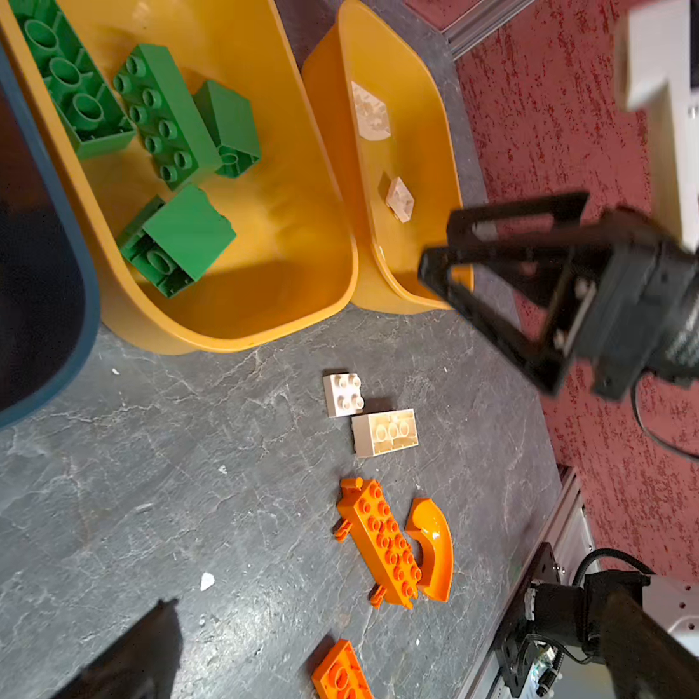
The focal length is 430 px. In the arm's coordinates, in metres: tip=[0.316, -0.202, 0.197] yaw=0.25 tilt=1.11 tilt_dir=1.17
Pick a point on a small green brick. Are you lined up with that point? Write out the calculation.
Small green brick: at (225, 107)
Where the gripper would land if lowered straight down: (95, 574)
Gap right in the picture ≈ 0.010 m
Gap up in the picture ≈ 0.256 m
Picture right, in the arm's axes = (cos(yaw), sin(yaw)) = (cos(0.25), sin(0.25)) = (0.969, 0.247)
Picture up, in the arm's axes = (-sin(yaw), cos(yaw)) = (-0.247, 0.969)
Move = gap right × picture right + gap up × picture up = 0.010 × (0.969, 0.247) + 0.256 × (-0.247, 0.969) = (-0.054, 0.251) m
Target = tip + move = (0.316, -0.202) + (-0.054, 0.251) = (0.262, 0.049) m
Length of the move = √((-0.054)² + 0.251²) = 0.257 m
Lined up (within 0.02 m)? 0.257 ≥ 0.02, so no
